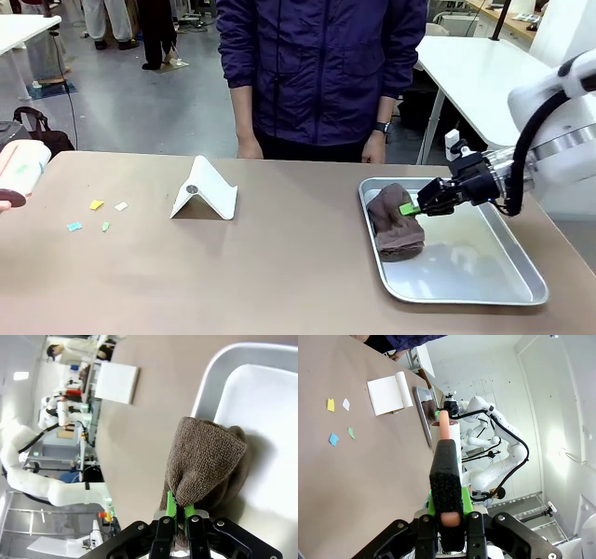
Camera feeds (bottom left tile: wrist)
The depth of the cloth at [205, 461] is 11.4 centimetres.
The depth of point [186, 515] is 10.6 centimetres.
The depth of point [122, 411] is 52.4 centimetres.
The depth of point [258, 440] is 14.0 centimetres.
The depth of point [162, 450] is 29.6 centimetres.
